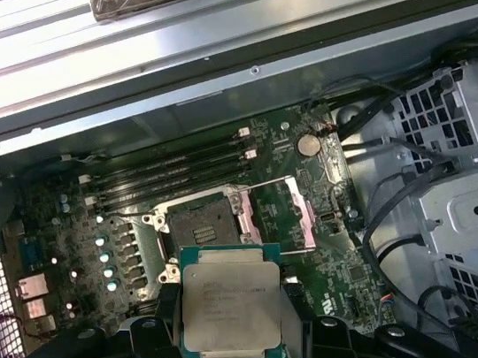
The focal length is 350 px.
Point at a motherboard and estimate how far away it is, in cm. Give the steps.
Position in the image: (263, 179)
Edge pixels: (22, 301), (360, 211)
Apparent size = √((360 - 22)² + (301 - 211)²) = 350 px
True size ≈ 30.3 cm
Distance from the camera = focal length × true size / apparent size = 350 × 30.3 / 350 = 30.3 cm
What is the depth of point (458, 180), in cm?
23.7
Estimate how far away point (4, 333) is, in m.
0.27
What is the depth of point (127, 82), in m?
0.18
